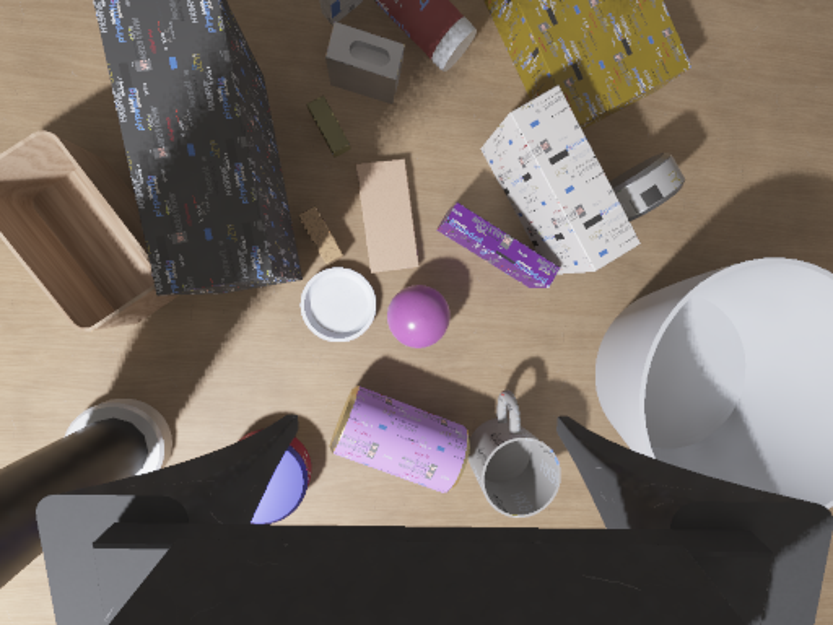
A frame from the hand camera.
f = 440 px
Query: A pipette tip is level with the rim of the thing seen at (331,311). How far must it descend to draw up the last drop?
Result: 0.4 inches.
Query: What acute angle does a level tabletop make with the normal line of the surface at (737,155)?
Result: 90°.
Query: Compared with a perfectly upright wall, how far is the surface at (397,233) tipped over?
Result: 90°.
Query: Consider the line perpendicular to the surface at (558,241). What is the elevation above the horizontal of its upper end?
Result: 0°.
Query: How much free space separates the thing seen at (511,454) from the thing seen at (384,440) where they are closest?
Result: 0.5 inches.
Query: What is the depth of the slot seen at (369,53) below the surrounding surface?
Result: 0.3 inches.
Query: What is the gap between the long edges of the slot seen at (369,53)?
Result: 0.6 inches.
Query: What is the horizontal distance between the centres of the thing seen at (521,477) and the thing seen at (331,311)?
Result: 9.1 inches.
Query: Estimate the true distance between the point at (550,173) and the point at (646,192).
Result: 3.8 inches.
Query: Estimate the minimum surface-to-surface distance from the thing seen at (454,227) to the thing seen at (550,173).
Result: 0.3 inches.
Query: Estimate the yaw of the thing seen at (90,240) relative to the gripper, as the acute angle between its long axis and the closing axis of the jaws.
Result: 55°.
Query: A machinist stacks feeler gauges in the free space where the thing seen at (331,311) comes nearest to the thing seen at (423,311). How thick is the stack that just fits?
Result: 0.6 inches.
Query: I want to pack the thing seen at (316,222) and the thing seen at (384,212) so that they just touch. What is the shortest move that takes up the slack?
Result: 1.0 inches.
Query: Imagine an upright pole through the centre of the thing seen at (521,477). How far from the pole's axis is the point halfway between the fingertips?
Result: 7.1 inches.
